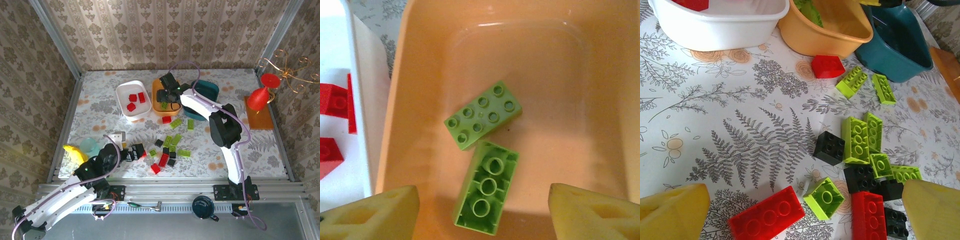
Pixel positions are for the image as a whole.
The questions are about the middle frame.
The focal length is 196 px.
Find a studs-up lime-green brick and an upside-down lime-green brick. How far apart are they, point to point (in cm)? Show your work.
Studs-up lime-green brick: at (484, 122), depth ≈ 16.5 cm
Upside-down lime-green brick: at (486, 187), depth ≈ 14.6 cm
Difference in the image plane ≈ 4.9 cm
Depth difference = 16.5 - 14.6 = 1.9 cm
Total distance = √(difference in the image plane² + depth difference²) = √(4.9² + 1.9²) = 5.3 cm
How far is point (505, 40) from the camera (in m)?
0.192
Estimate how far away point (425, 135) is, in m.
0.173
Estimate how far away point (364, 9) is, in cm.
24.0
